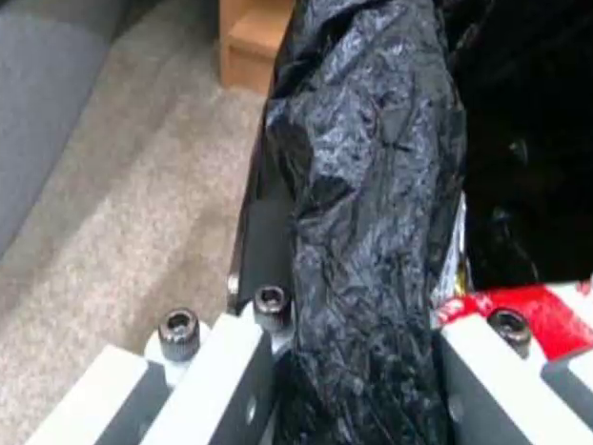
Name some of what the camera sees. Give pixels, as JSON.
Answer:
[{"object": "folded black liner", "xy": [374, 151]}]

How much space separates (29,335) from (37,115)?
193 mm

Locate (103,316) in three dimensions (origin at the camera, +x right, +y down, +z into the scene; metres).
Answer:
(-0.187, 0.068, 0.443)

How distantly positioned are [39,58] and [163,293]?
24.6 cm

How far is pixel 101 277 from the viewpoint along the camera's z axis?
0.468 metres

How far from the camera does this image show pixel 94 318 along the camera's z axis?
441 mm

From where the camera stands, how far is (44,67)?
508mm

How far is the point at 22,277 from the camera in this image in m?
0.458

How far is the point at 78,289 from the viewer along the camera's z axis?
0.458 meters

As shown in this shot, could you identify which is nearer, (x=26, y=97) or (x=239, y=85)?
(x=26, y=97)

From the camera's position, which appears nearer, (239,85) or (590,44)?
(590,44)

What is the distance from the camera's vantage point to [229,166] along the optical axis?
0.589 metres

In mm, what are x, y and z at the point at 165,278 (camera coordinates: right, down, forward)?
(-136, 43, 476)

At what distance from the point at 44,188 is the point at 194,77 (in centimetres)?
26.0

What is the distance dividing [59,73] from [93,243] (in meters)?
0.177

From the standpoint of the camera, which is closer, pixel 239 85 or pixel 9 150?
pixel 9 150

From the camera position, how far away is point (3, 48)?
428 millimetres

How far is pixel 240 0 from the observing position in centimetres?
66.6
